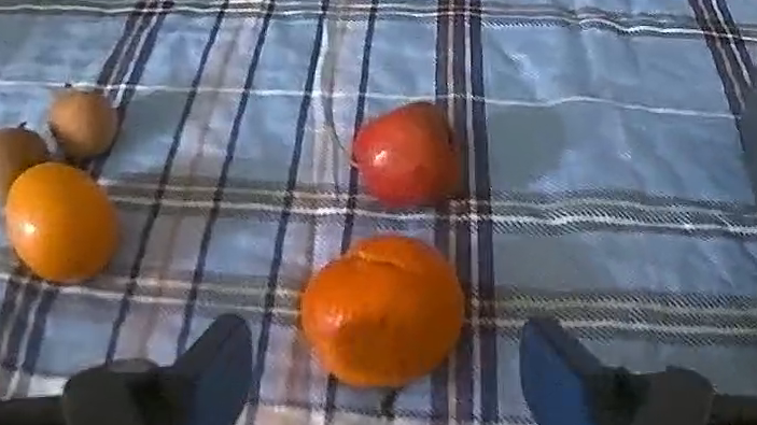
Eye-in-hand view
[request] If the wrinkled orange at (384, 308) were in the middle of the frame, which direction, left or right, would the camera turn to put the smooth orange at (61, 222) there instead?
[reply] Left.
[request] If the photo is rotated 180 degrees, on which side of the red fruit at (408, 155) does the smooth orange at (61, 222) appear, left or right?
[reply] Right.
